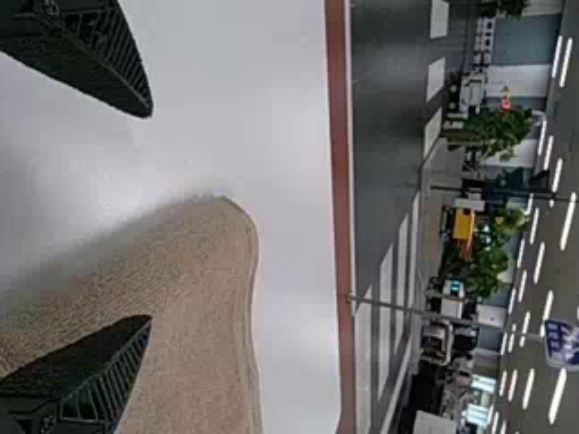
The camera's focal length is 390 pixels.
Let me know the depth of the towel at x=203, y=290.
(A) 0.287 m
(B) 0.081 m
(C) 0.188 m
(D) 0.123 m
(A)
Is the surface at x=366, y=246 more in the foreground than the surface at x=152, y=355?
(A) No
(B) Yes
(A)
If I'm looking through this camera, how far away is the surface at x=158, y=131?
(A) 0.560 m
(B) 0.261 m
(B)
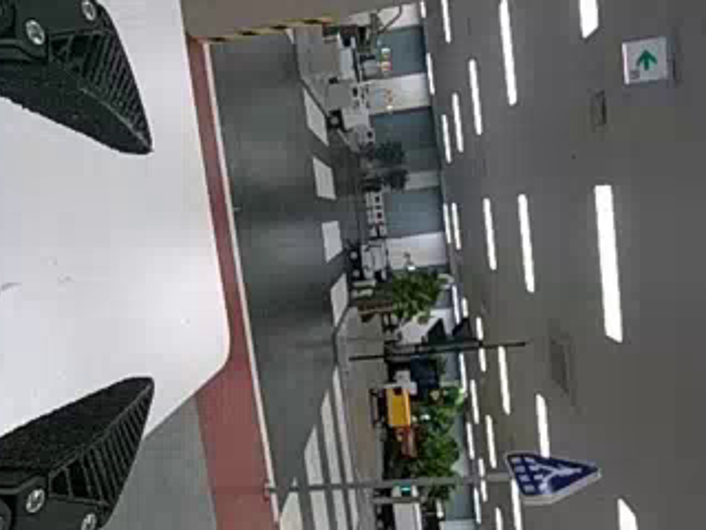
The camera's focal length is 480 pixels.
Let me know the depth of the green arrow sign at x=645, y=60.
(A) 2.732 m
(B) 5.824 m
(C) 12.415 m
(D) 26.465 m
(A)
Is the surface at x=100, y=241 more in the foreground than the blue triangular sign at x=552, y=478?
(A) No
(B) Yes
(B)
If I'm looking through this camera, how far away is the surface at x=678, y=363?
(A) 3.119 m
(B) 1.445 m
(A)
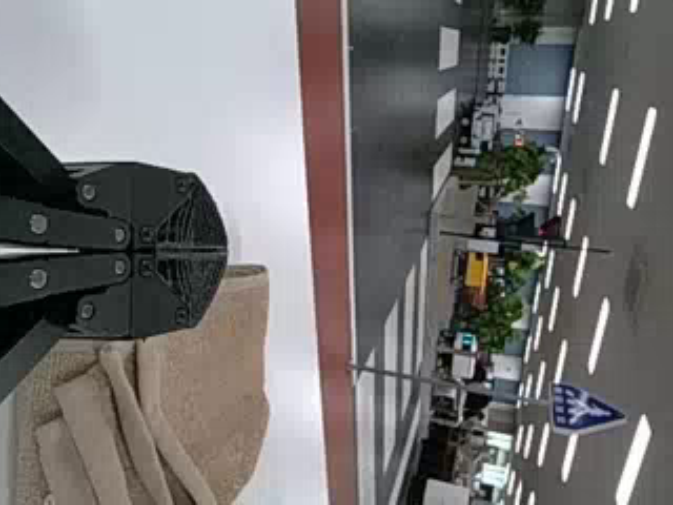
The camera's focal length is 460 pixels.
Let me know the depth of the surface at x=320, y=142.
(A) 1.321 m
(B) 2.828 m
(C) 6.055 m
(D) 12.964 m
(B)
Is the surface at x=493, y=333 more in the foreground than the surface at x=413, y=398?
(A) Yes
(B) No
(B)
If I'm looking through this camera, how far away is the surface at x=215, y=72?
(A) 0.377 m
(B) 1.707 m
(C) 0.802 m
(A)
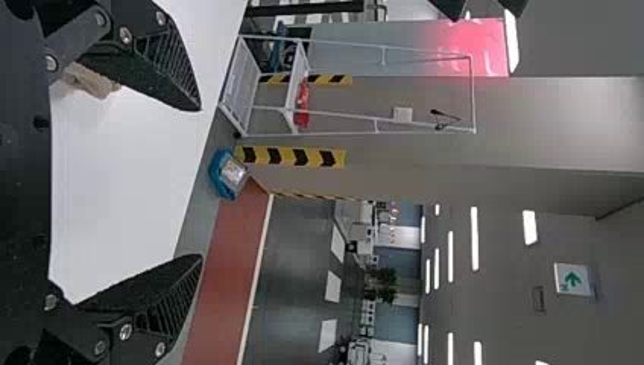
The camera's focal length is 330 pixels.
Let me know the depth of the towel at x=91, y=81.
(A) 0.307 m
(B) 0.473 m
(A)
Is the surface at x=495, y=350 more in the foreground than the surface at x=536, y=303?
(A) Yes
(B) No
(B)
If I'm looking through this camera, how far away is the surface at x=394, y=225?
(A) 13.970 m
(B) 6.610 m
(A)
